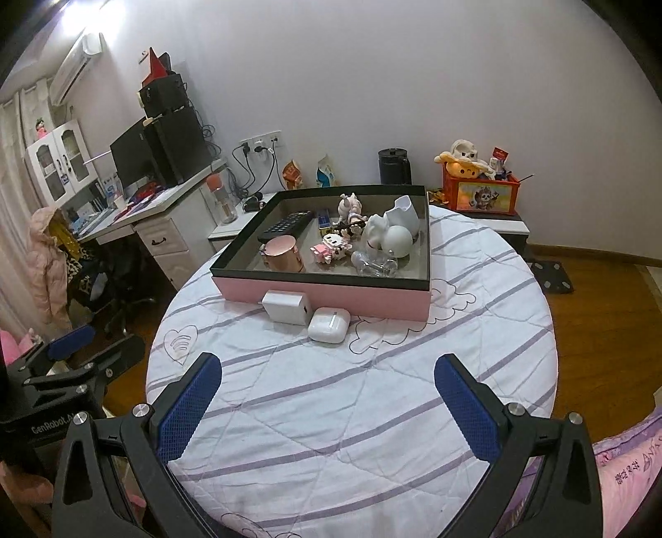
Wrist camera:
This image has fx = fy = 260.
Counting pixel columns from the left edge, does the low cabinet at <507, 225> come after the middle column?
Yes.
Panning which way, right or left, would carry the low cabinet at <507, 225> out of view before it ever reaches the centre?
Left.
